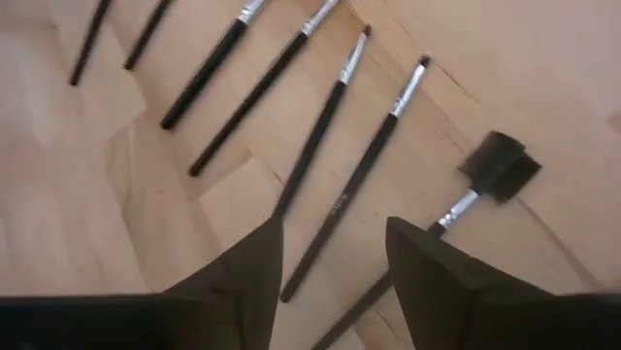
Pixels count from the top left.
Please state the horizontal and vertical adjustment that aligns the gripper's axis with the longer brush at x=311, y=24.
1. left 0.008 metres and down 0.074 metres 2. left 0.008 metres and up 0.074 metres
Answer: 2
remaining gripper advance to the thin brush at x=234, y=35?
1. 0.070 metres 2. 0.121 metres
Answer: 2
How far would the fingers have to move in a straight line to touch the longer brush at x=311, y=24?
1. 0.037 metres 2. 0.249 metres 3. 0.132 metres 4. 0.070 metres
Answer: 3
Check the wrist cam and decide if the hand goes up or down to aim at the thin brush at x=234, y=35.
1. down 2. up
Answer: 2
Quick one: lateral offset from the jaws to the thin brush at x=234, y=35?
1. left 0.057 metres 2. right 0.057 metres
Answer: 1
